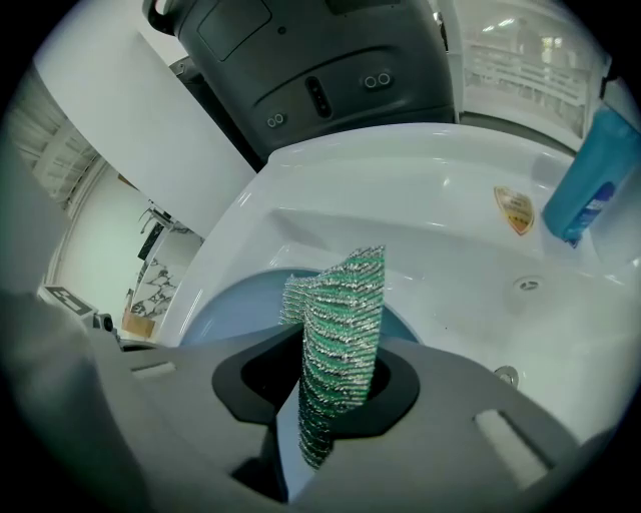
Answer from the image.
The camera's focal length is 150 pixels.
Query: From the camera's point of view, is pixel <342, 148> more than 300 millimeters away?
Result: No.
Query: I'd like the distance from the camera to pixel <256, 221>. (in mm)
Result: 184 millimeters.
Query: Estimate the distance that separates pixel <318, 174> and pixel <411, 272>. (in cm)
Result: 14.7 centimeters.
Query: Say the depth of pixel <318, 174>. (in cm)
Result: 17.0 centimeters.
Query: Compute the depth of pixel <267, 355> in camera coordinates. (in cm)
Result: 6.5 centimeters.
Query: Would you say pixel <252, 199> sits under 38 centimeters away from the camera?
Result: Yes.
